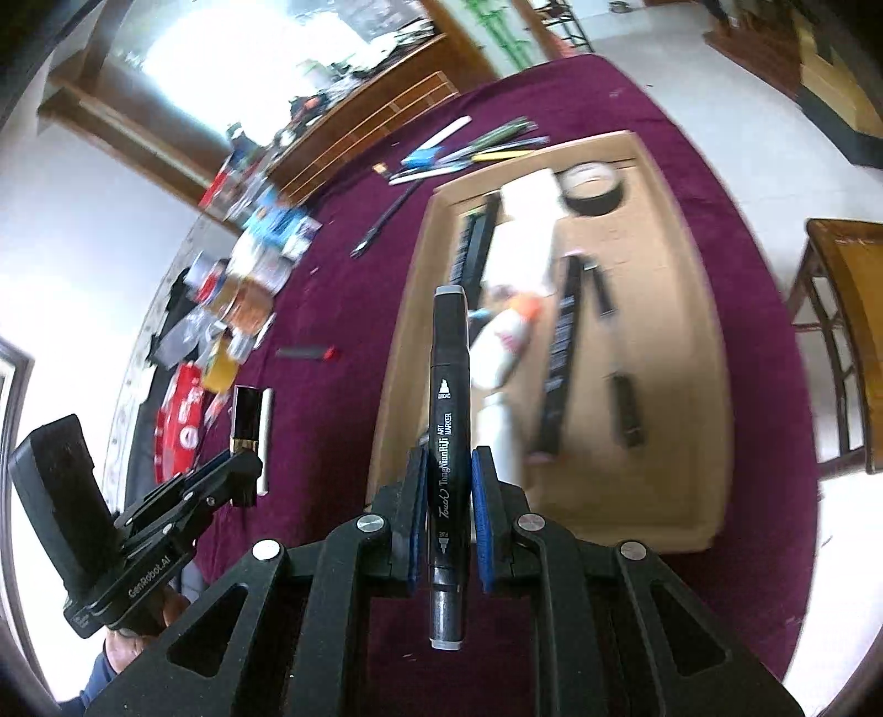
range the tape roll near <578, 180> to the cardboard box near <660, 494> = 25 centimeters
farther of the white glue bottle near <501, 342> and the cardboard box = the white glue bottle
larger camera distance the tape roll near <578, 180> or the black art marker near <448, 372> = the tape roll
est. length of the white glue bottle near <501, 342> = 7 centimeters
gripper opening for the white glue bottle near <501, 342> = 3 centimeters
